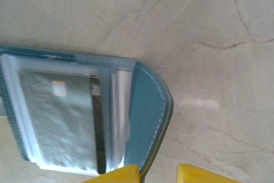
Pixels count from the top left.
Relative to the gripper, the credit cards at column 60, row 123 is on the left.
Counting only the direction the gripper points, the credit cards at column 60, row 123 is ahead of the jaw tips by 5.9cm.
